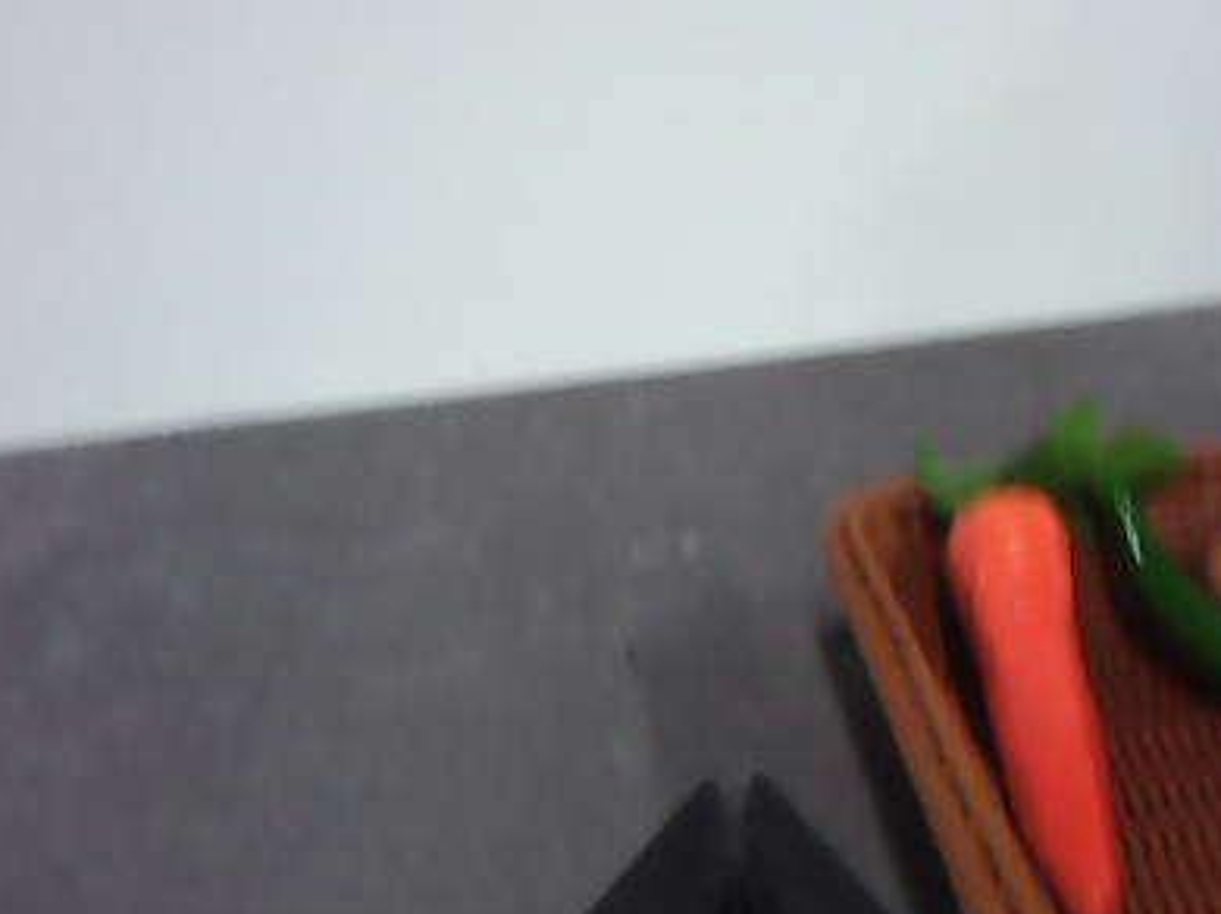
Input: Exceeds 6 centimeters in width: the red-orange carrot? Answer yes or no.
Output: No
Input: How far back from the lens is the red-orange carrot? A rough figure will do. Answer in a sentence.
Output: Its depth is about 42 centimeters.
